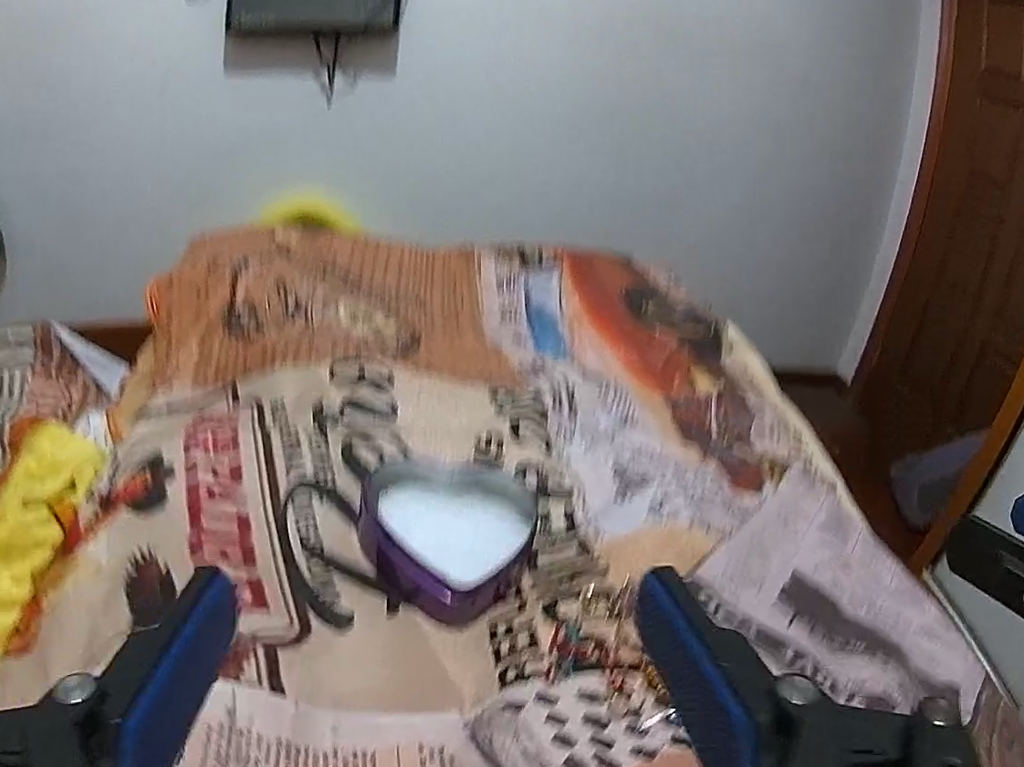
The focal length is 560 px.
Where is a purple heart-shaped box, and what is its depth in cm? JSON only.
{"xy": [447, 537], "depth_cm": 30.7}
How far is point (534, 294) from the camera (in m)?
0.779
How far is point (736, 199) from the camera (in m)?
1.472
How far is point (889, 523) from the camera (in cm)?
127.8
